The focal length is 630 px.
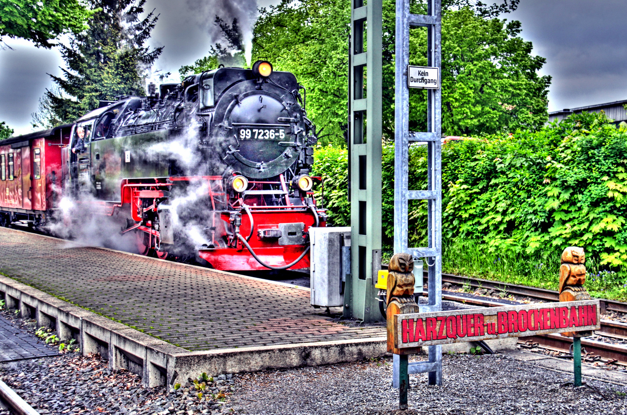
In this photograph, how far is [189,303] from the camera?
7430mm

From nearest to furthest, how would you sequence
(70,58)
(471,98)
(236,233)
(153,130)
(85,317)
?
(85,317), (236,233), (153,130), (471,98), (70,58)

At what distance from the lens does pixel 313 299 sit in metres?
7.00

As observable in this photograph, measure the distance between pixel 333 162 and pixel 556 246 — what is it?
739 cm

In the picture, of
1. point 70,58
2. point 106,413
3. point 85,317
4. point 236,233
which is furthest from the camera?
point 70,58

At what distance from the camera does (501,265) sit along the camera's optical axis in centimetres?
1067

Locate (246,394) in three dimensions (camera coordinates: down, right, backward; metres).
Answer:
(1.42, -0.51, -4.80)

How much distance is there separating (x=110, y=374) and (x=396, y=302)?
2.87 metres

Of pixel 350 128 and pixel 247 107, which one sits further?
pixel 247 107

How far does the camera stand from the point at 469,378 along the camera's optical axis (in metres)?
5.21

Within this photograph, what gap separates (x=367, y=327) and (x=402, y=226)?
176 centimetres

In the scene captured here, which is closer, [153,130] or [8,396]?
[8,396]

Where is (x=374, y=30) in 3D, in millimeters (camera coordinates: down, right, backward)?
(-1801, 623, -6441)

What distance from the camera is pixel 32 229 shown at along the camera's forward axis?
23.0m

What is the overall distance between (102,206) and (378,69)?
10328 mm

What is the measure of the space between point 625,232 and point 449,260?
3.48m

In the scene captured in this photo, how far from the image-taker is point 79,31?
1783 centimetres

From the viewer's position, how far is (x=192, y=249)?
11.3 m

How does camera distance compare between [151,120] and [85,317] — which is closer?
[85,317]

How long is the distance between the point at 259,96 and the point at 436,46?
22.7 ft

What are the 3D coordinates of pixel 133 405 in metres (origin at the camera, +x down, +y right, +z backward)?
(1.49, -1.36, -4.77)

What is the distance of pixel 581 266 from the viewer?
4.96 meters

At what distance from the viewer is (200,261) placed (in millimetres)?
11375
